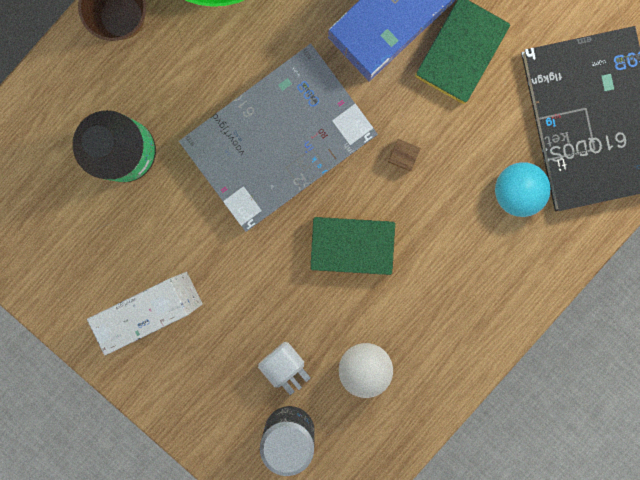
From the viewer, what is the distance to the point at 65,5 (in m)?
2.061

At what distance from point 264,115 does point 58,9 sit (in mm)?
557

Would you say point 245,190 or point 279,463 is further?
point 245,190

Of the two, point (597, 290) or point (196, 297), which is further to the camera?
point (597, 290)

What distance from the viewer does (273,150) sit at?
5.260 feet

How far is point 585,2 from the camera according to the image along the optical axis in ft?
5.333

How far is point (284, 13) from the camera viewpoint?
5.335 ft

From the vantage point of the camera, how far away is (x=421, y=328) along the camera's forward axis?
163.1 cm

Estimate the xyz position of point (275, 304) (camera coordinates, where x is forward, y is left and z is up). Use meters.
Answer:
(1.630, 0.047, -0.068)

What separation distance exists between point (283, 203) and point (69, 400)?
106.6 centimetres

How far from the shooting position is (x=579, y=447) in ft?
8.381

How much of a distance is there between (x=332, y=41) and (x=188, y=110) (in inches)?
6.62

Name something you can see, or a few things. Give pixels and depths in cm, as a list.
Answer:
- charger (283, 367): 159.6 cm
- sponge (462, 50): 159.8 cm

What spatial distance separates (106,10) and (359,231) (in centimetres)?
35.4

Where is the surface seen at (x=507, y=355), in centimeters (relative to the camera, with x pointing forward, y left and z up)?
(163.1, -19.8, -12.2)

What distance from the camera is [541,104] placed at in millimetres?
1598

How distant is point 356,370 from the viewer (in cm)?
157.7

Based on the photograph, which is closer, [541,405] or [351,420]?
[351,420]
